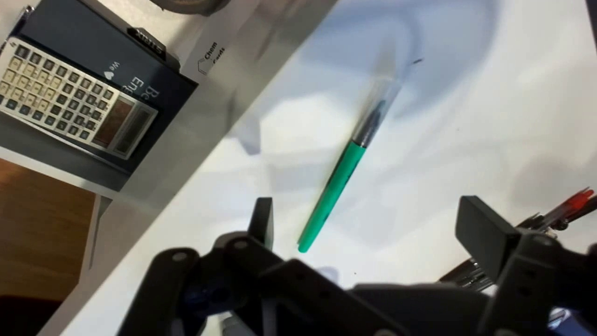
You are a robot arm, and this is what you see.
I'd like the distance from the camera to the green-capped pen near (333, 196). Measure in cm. 23.0 centimetres
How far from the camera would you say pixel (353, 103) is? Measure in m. 0.204 metres
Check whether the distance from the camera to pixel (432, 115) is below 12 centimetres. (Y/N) N
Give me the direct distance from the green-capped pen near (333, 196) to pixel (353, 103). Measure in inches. 2.5 inches
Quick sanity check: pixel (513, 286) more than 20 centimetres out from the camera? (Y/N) N
